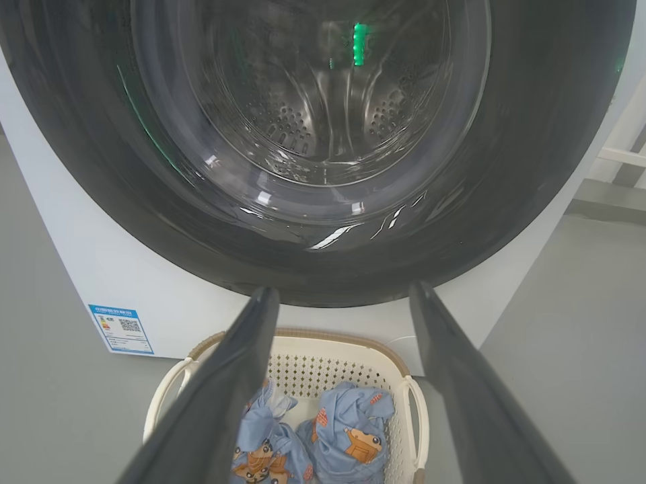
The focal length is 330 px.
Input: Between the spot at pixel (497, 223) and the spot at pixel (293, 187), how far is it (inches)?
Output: I'd say 8.7 inches.
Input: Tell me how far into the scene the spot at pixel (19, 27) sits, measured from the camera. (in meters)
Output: 0.248 meters, roughly.
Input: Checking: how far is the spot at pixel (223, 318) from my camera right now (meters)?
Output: The spot at pixel (223, 318) sits about 0.468 meters away.
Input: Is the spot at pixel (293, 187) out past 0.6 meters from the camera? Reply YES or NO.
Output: NO
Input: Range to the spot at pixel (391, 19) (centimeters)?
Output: I'd estimate 27.0 centimeters.
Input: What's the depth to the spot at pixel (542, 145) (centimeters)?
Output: It's 25.5 centimeters away.
